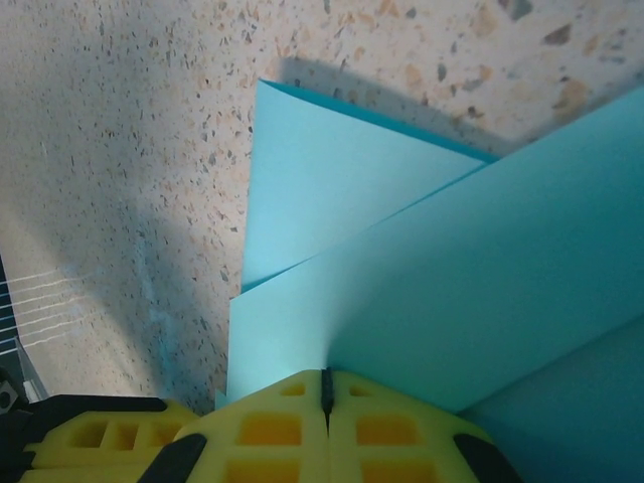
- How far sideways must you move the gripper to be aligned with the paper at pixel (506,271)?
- right: 3 cm
